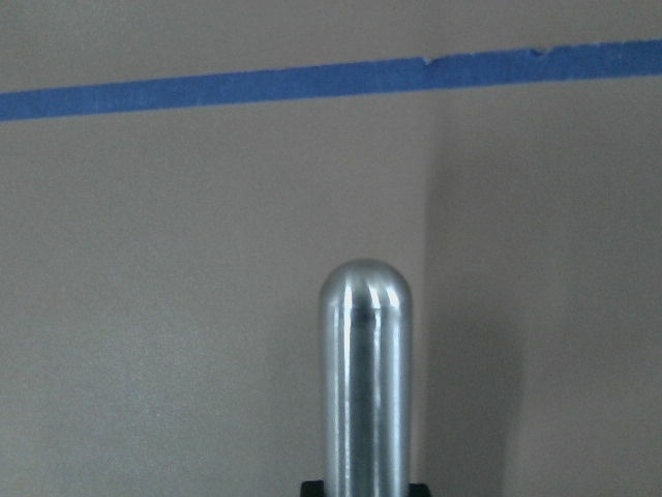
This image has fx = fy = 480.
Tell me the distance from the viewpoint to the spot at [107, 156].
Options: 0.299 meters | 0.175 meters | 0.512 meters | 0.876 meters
0.175 meters
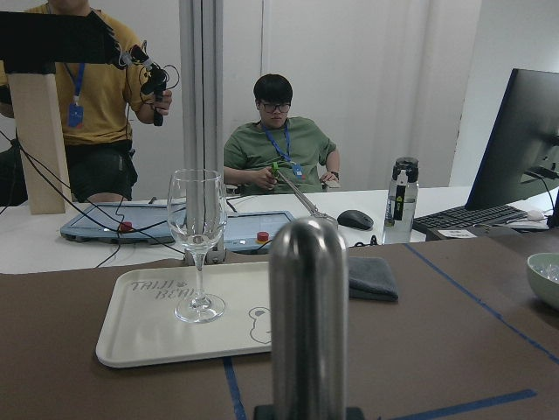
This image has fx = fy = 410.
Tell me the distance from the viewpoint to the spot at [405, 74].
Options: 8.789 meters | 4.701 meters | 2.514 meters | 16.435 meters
2.514 meters
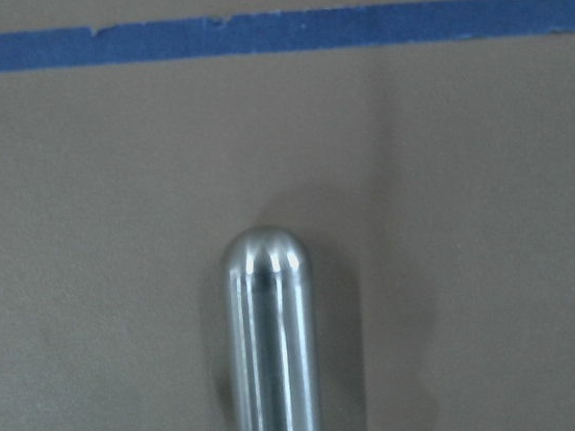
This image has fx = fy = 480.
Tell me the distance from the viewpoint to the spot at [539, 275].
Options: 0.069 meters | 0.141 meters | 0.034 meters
0.141 meters
